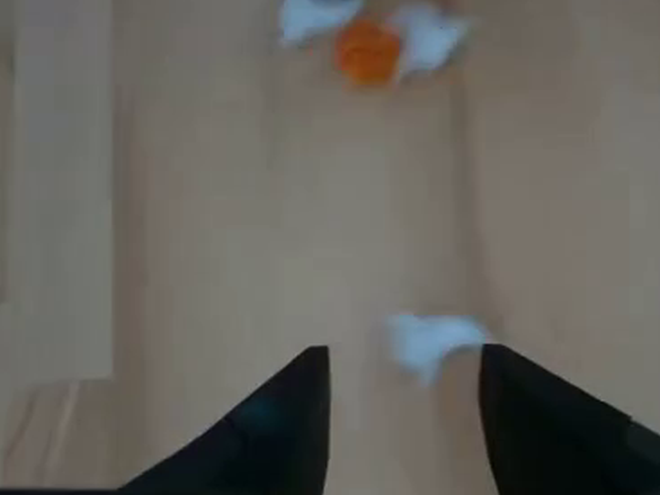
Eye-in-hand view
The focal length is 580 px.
Q: Tell me the distance between the camera and the white trinket near <436, 341>. Answer in metres. Just the number.
A: 0.188
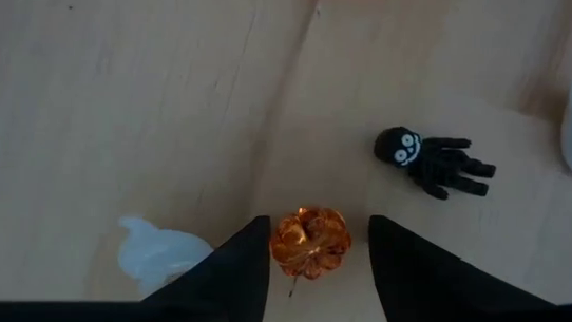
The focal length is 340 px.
Q: Tell me the distance between the camera and the wooden tabletop near <103, 97>. Answer in metres. Just the number.
A: 0.099
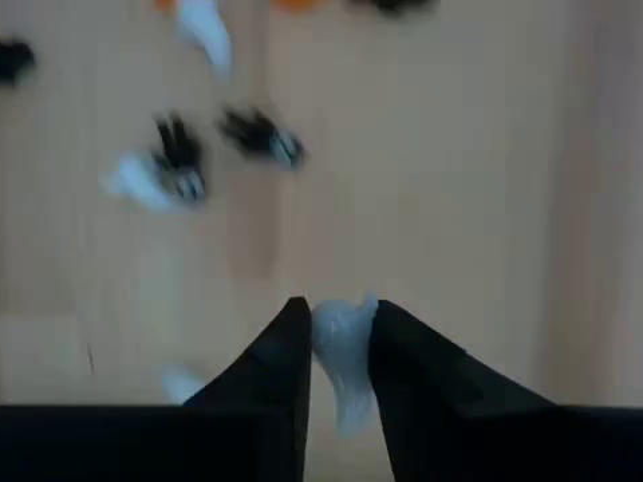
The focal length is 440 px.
Q: Tell me the distance between the camera and the white trinket near <339, 334>. Answer in metres. Just the number.
A: 0.102
